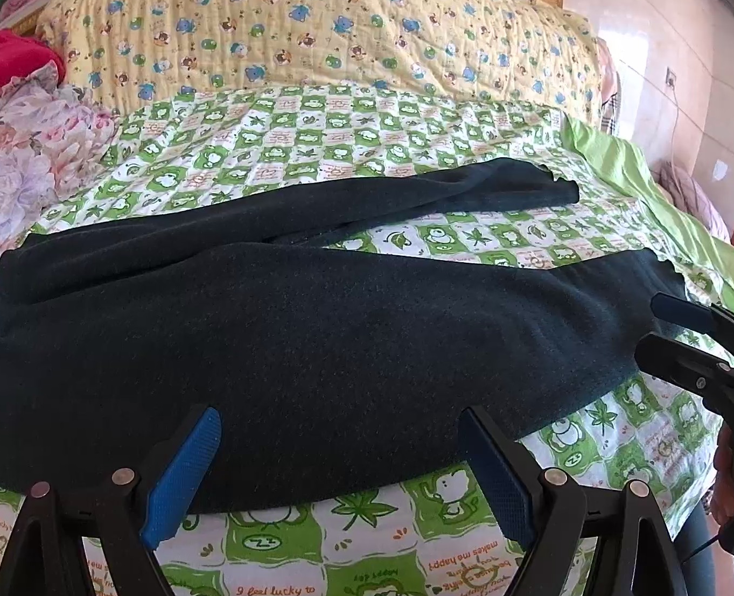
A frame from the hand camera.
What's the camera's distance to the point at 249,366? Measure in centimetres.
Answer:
Approximately 15.1 cm.
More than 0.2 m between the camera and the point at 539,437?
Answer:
no
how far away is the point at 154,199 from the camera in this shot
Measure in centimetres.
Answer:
Somewhere near 28.2 cm.
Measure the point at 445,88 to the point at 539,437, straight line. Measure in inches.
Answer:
Roughly 25.2 in.
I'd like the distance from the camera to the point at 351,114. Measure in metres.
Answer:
The camera is 0.452 m from the point at 351,114.
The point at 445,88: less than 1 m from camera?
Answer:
yes
